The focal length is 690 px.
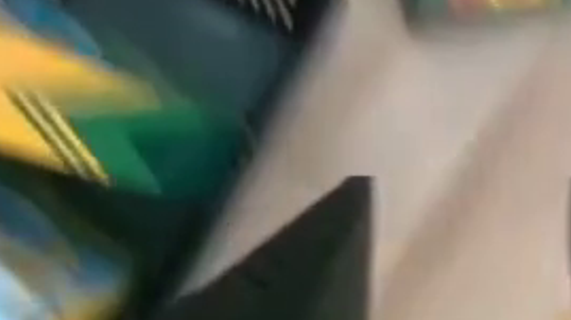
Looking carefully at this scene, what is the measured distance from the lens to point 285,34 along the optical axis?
0.268 meters

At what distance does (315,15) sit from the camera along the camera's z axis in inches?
8.95

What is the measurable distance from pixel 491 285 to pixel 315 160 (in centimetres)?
8.4

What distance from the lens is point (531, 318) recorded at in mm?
265

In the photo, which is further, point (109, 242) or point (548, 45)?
point (548, 45)

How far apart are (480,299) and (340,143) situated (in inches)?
3.22

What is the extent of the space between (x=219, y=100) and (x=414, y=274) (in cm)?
10.0

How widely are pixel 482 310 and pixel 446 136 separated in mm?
69

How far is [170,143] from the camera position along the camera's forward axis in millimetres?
210

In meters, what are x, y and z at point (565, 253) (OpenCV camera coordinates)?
(0.110, 0.038, 0.264)

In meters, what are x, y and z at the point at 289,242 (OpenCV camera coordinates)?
(0.001, 0.009, 0.083)

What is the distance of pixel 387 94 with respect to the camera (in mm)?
269

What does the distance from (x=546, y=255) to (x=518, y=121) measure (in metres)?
0.054

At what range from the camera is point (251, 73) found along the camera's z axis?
0.270 m

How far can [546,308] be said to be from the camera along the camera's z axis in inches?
10.40

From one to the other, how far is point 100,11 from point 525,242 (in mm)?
186

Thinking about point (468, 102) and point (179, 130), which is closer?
point (179, 130)

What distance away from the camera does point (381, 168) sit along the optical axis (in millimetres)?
269

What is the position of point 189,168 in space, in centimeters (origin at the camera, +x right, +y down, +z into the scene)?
(-2.8, 0.2, 22.2)

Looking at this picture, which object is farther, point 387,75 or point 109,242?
point 387,75

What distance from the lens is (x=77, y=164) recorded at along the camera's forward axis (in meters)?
0.186
